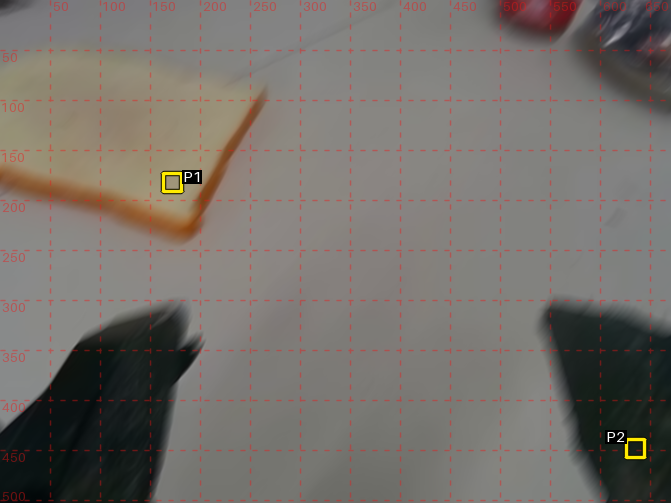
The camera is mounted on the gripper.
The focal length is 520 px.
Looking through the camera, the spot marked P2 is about 7.3 centimetres away.
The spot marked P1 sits 26.1 centimetres from the camera.
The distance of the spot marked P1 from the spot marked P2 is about 23.4 centimetres.
